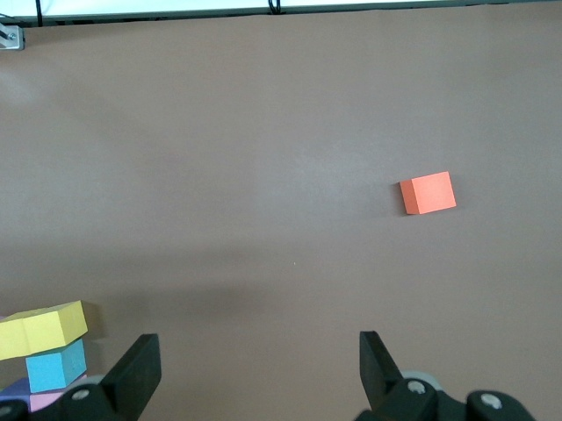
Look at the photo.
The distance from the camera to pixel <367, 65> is 60.4 cm.
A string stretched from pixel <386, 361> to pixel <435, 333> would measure 56.6 cm.
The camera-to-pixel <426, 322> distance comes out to 60.6 cm.
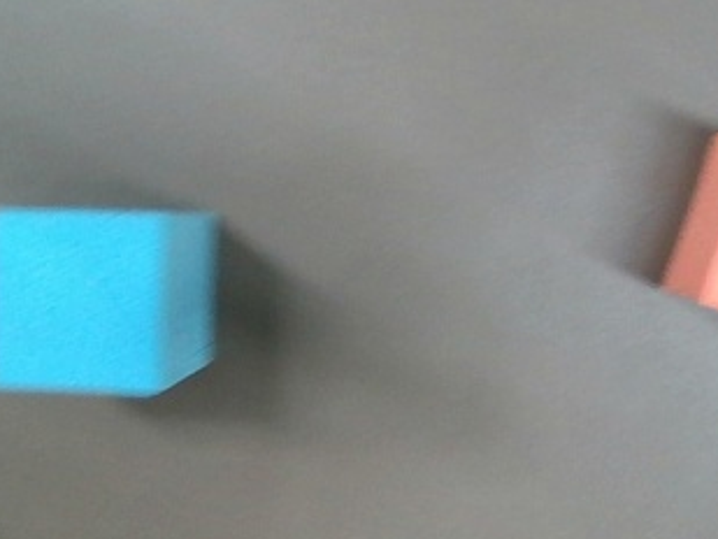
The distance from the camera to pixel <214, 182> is 35.2 cm.
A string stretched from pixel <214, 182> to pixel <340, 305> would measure 6.8 cm.
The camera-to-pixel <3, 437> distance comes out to 36.8 cm.
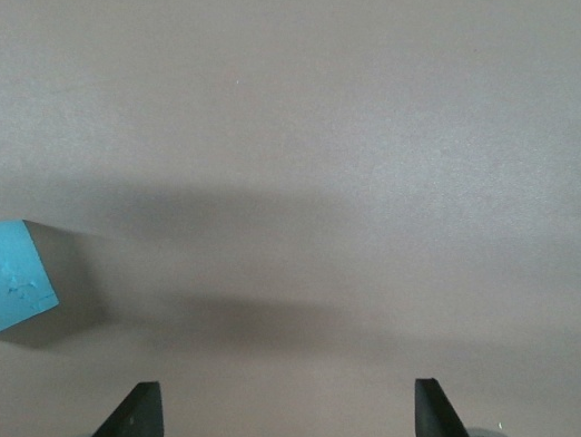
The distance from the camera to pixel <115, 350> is 28.3 cm.
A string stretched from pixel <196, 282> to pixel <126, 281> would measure 4.5 cm.
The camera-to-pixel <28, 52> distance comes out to 27.4 cm.
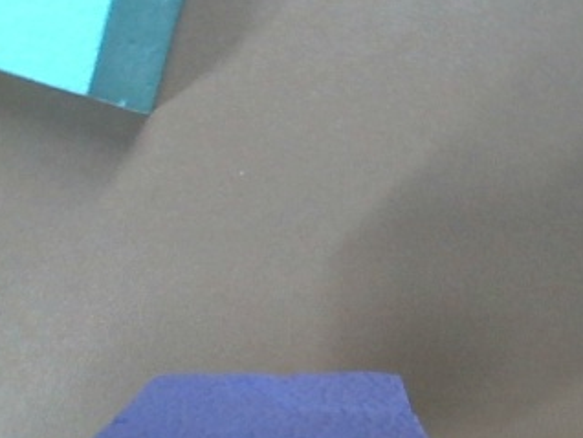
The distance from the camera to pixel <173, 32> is 23.8 cm.
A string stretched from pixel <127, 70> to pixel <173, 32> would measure 3.7 cm.
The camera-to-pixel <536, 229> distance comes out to 23.2 cm.
